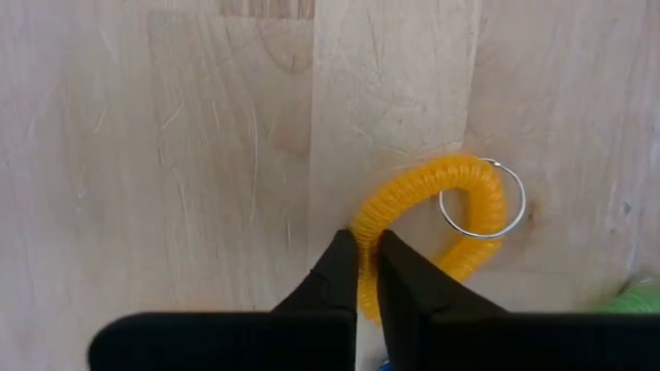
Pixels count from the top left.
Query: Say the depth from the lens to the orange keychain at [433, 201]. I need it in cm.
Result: Approx. 9.4 cm
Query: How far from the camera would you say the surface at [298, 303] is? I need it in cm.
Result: Approx. 6.1 cm
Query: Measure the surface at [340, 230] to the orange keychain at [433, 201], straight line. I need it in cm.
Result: Approx. 2.8 cm
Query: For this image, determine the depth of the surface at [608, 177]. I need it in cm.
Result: Approx. 9.4 cm
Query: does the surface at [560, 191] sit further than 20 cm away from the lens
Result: No
